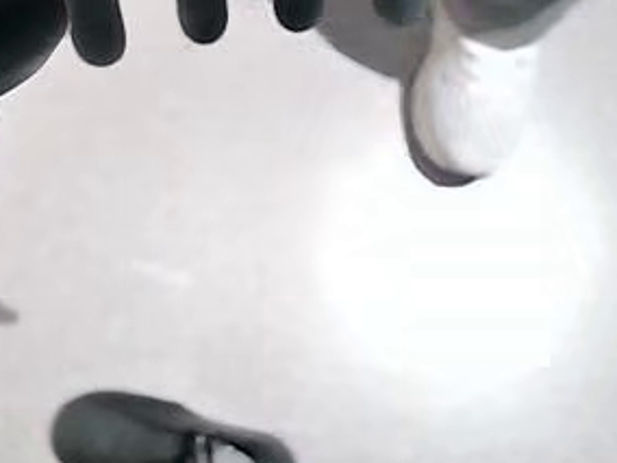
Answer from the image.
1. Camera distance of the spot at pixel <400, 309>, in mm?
~545 mm
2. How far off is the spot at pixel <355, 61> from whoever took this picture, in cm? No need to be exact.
~56 cm
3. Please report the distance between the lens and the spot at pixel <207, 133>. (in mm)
~543 mm
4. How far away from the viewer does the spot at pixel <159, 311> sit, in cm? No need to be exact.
~53 cm
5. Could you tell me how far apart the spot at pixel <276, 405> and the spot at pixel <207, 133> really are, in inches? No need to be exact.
~9 in
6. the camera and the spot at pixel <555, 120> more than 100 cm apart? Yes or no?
no
